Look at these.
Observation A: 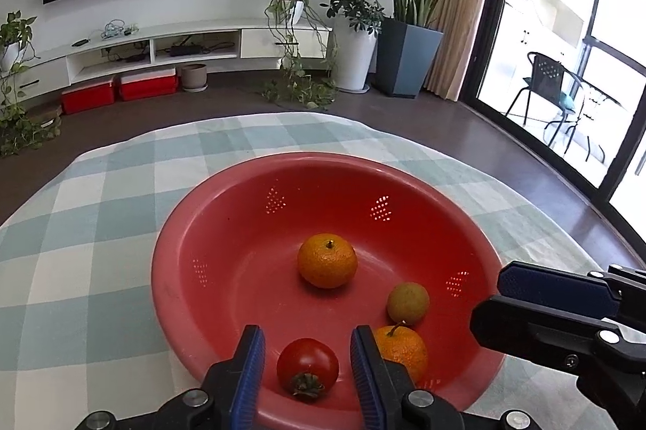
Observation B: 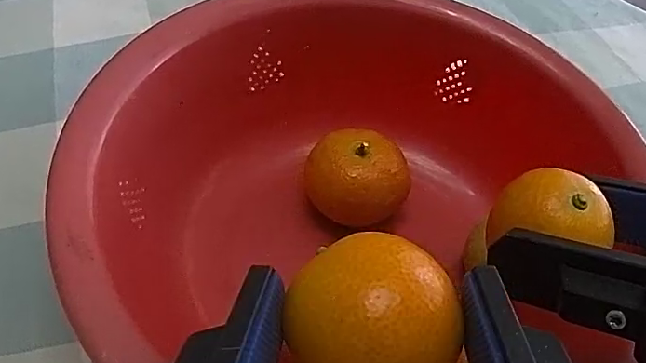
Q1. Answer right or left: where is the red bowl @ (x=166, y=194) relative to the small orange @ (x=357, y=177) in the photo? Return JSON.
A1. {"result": "left"}

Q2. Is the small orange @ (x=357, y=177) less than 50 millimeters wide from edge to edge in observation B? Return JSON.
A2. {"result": true}

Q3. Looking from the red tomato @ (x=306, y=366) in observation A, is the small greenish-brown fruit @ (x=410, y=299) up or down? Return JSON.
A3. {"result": "up"}

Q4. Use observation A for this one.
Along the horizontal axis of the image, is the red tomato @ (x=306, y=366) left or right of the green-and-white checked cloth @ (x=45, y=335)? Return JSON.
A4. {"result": "right"}

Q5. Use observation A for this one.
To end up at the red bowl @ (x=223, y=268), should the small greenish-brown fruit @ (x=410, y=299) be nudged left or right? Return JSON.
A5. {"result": "left"}

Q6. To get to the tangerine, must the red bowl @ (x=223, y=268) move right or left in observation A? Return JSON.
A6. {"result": "right"}

